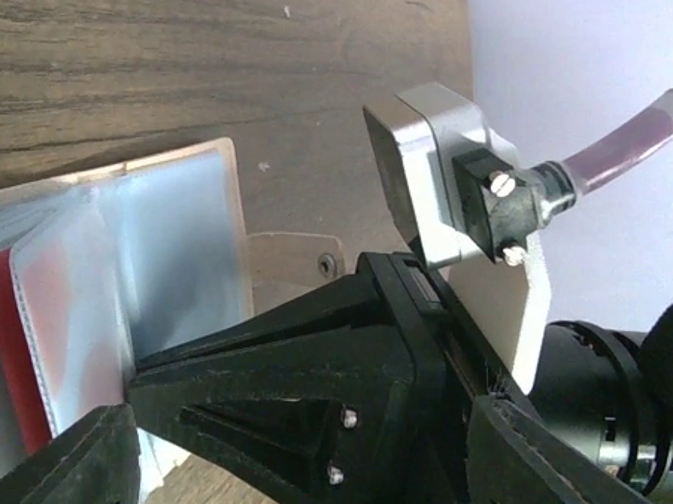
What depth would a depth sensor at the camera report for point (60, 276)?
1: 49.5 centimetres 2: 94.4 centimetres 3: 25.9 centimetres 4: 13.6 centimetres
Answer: 4: 13.6 centimetres
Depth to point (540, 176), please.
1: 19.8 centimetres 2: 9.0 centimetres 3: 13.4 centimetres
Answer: 3: 13.4 centimetres
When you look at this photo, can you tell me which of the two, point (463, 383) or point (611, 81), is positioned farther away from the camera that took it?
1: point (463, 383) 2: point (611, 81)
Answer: 2: point (611, 81)
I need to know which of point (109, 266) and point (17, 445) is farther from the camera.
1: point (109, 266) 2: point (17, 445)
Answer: 1: point (109, 266)
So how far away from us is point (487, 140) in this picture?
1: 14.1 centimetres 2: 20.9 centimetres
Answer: 1: 14.1 centimetres
